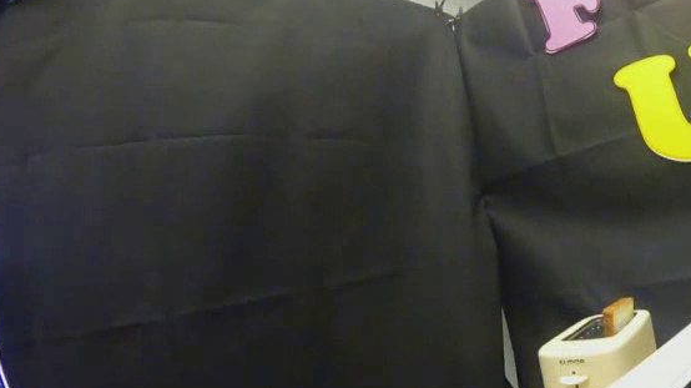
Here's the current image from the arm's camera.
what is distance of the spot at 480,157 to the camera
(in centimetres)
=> 113.2 centimetres
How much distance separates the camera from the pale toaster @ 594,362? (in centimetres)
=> 38.8 centimetres
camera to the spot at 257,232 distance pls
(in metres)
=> 0.845 metres
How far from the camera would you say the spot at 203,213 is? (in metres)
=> 0.813 metres
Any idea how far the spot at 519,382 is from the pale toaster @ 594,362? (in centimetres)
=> 74.3 centimetres
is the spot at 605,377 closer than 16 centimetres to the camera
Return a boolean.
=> false
